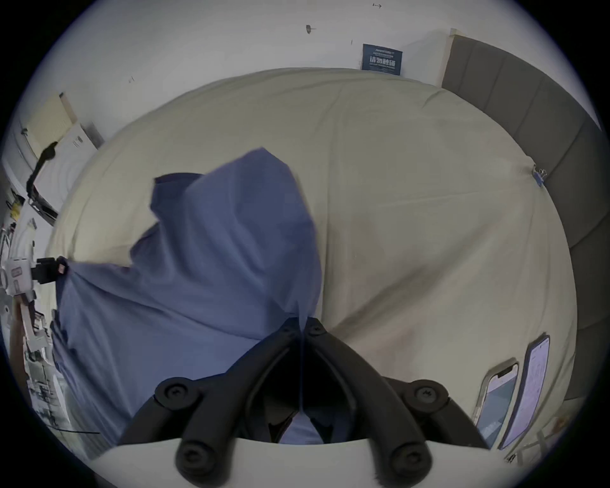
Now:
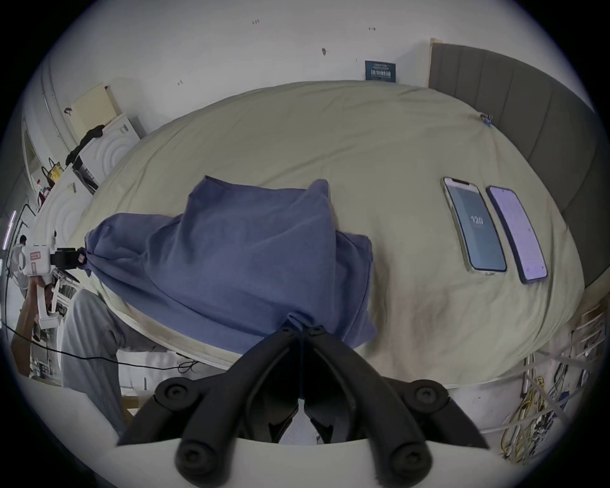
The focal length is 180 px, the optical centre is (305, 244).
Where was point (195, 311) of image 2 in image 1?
moved
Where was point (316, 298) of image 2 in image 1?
moved
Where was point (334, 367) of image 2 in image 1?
on the gripper
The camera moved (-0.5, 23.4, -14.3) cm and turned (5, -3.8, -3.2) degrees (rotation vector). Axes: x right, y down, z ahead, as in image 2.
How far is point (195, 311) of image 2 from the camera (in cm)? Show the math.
In image 1: it moved, so can't triangulate
Depth by eye ≈ 16.1 cm
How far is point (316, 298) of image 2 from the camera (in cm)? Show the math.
In image 1: it moved, so can't triangulate
Depth by eye ≈ 13.6 cm
